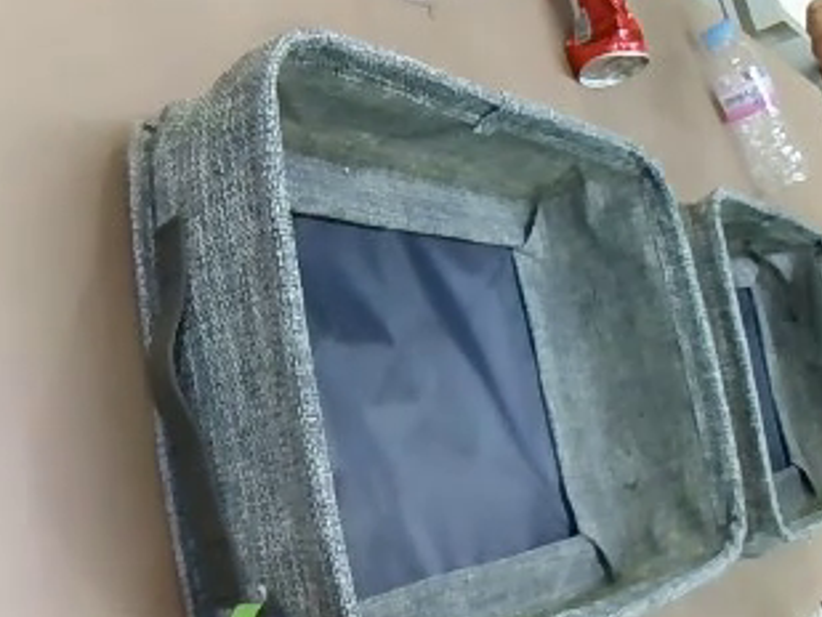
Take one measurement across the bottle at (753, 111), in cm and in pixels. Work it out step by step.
True span ≈ 16.8 cm
Endpoints: (711, 26), (789, 183)
Span in the image = sqrt((789 - 711)^2 + (183 - 26)^2) = 175 px
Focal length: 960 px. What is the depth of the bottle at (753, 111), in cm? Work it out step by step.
Depth = focal length * true span / span in the image = 960 * 16.8 / 175 = 92.2 cm
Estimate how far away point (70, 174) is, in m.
0.32
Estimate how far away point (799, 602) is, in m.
0.74
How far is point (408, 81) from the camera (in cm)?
34.7
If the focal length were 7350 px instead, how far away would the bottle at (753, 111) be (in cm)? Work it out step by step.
Depth = focal length * true span / span in the image = 7350 * 16.8 / 175 = 705.6 cm
